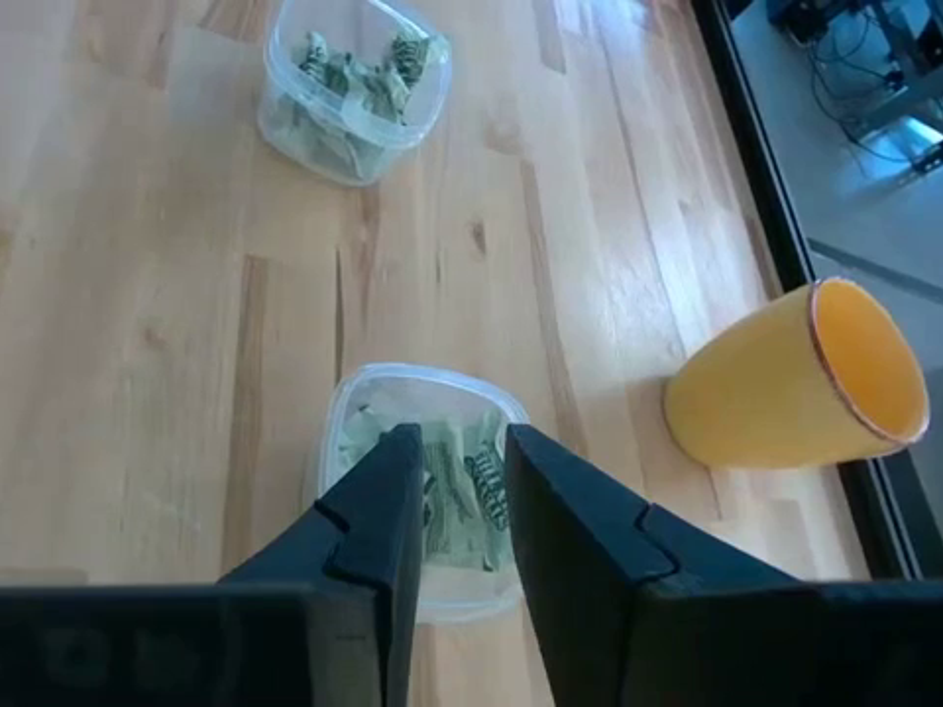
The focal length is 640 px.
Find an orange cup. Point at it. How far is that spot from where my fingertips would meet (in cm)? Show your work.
Where the fingertips would meet: at (480, 459), depth ~ 10.9 cm
Orange cup: at (798, 393), depth ~ 29.2 cm
Forward = object depth - fingertip depth = 29.2 - 10.9 = 18.3 cm
Right of the fingertips ~ 16.4 cm
Down from the fingertips ~ 0.1 cm
Distance = sqrt(forward**2 + right**2 + down**2) = sqrt(18.3**2 + 16.4**2 + 0.1**2) = 24.6 cm
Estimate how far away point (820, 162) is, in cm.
269.2
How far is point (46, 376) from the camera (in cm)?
23.0
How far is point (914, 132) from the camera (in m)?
3.135
